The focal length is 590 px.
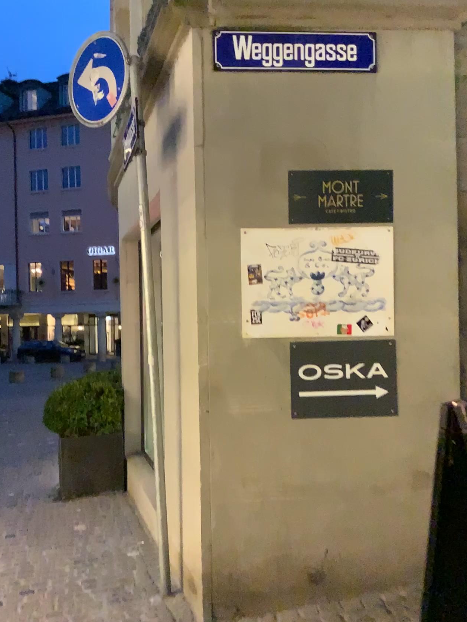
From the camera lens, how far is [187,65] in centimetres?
307

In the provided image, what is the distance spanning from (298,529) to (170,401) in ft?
3.10

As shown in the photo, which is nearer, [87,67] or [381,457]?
[381,457]

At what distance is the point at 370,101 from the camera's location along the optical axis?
311 cm

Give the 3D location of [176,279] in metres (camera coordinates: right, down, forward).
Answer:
(-0.30, -0.17, 3.07)

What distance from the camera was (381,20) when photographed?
3.08 metres

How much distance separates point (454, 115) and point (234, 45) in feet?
4.07

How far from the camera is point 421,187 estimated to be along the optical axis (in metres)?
3.12

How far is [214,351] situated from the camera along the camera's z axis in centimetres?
302

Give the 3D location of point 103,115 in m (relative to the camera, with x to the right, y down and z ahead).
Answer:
(-0.78, -1.18, 3.56)

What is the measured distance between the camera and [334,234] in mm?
3073

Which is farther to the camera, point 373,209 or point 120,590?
point 120,590

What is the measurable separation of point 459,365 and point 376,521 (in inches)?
36.5

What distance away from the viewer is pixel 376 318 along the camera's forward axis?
3.08 m

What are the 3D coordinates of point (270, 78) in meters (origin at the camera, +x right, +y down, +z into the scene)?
(0.19, -1.20, 3.06)

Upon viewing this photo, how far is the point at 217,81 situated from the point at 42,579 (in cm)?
319

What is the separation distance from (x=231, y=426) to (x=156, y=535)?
1016mm

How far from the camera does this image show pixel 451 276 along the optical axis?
10.3 ft

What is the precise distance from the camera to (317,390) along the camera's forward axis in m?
3.05

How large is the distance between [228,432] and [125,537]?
6.32ft
